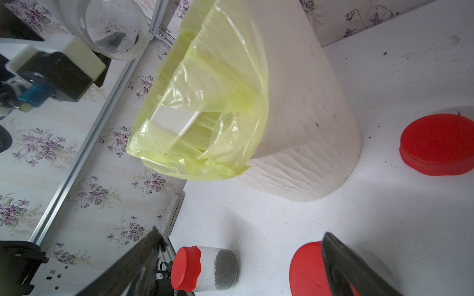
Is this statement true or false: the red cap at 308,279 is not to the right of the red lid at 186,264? false
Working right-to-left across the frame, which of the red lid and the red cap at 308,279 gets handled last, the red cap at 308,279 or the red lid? the red lid
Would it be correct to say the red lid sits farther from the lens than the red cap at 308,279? yes
